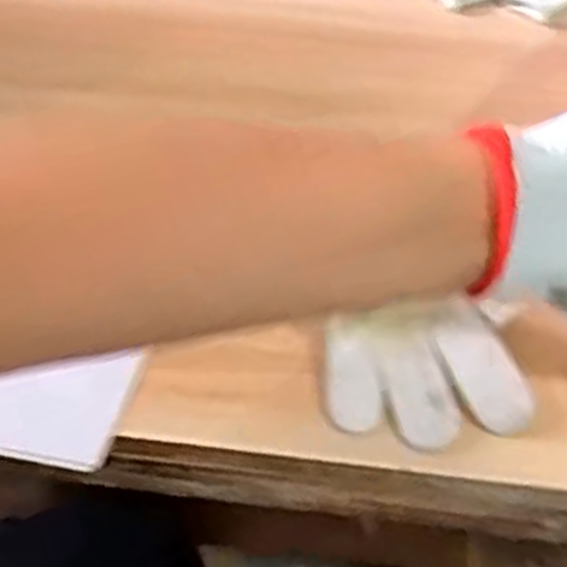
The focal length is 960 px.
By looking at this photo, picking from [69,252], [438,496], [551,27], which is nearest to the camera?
[69,252]

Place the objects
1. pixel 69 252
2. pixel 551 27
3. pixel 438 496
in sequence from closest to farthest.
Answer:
1. pixel 69 252
2. pixel 438 496
3. pixel 551 27

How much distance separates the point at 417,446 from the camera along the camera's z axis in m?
0.451

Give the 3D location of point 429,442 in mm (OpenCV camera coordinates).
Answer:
(68, 74, 451)

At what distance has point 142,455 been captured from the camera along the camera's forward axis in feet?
1.560

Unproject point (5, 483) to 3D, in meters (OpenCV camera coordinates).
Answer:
(-0.182, 0.131, 0.660)

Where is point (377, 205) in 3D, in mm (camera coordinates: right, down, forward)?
(32, -27, 325)

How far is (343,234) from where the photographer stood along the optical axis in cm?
32.6

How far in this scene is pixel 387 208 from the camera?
1.068 ft

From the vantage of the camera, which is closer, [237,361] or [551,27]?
[237,361]

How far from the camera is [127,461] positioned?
479 millimetres

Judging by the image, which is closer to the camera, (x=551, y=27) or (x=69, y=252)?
(x=69, y=252)

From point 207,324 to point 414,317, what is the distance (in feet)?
0.602

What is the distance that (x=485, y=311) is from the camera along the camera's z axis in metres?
0.475

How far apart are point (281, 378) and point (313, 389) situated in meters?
0.018

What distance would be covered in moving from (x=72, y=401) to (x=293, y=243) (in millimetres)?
388

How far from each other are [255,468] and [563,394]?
15.8 cm

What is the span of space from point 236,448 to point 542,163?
211 millimetres

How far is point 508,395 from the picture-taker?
0.463 meters

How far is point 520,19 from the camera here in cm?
68.3

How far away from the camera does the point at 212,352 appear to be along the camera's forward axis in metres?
0.489

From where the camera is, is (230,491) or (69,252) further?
(230,491)

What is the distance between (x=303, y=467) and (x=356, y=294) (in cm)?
14.8
